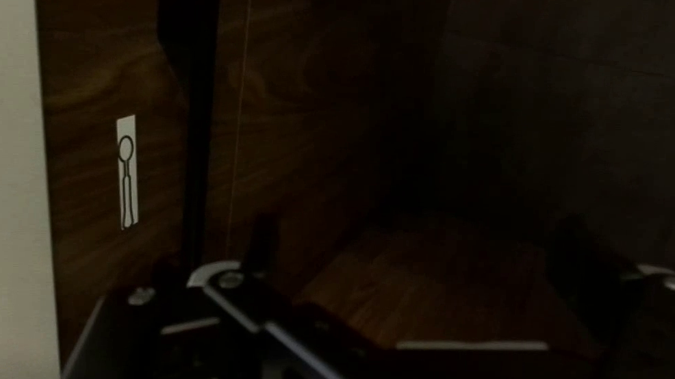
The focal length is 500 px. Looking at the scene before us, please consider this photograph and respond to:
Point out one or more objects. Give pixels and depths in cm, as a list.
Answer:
- white label [127, 173]: 28.7 cm
- white table [3, 139]: 20.9 cm
- long dark handle [201, 118]: 28.2 cm

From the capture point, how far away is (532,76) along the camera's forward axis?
2.912 ft

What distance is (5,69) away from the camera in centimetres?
20.0

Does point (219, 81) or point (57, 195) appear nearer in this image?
point (57, 195)

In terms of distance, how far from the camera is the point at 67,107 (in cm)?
23.7

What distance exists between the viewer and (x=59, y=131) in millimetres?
237

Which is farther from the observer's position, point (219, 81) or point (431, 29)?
point (431, 29)

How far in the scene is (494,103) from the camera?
927mm

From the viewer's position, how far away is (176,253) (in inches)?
14.05

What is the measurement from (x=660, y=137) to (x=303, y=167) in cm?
63.9

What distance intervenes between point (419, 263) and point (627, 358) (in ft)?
2.249

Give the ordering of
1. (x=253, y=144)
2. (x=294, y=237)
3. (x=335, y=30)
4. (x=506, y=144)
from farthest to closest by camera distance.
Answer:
(x=506, y=144) > (x=294, y=237) > (x=335, y=30) > (x=253, y=144)

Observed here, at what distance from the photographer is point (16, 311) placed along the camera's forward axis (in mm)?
243

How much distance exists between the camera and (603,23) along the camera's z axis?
0.820 m

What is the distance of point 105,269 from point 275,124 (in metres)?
0.190

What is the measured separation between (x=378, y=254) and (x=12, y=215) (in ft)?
1.933

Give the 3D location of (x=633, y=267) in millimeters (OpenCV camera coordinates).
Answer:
(75, 20, 132)

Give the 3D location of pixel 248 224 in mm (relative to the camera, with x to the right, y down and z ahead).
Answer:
(-80, 32, 447)
